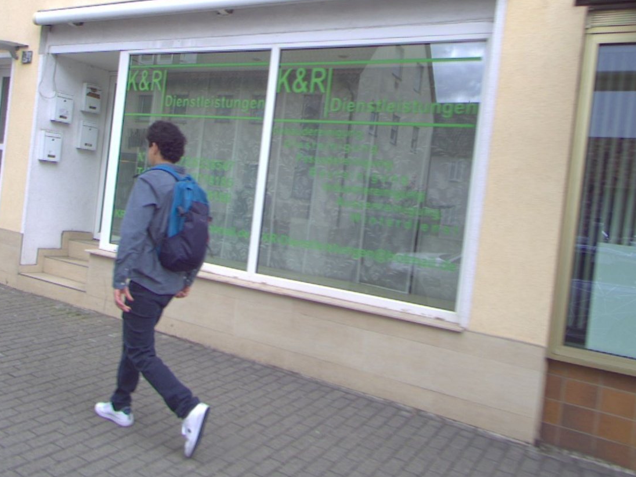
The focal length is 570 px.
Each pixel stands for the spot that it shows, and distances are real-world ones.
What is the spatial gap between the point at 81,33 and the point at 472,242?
4642mm

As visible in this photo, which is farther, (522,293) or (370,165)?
(370,165)

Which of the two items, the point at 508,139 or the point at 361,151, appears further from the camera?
the point at 361,151

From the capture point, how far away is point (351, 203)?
4.77 meters

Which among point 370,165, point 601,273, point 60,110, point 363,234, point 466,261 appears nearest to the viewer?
point 601,273

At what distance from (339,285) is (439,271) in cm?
94

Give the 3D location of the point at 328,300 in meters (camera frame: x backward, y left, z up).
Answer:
(-4.48, -0.08, -0.47)

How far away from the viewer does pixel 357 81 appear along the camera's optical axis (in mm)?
5405

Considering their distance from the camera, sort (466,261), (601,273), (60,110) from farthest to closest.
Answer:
(60,110), (466,261), (601,273)

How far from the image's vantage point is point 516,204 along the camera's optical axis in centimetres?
386

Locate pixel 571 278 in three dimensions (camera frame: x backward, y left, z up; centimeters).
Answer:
(-375, -161, -24)

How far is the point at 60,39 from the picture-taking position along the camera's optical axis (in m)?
6.13

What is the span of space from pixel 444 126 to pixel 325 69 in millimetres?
1101

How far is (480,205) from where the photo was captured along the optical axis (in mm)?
3983

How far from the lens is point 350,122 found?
4.55m

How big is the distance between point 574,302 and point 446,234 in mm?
958

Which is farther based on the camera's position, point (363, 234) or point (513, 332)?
point (363, 234)

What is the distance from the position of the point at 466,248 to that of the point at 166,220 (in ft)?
9.21

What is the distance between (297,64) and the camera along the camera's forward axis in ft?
15.6

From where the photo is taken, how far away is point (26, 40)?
20.5 feet

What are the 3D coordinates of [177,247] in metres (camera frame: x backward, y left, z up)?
(-3.00, 0.75, -0.05)

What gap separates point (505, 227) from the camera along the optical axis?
153 inches

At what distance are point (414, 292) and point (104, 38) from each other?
402 cm
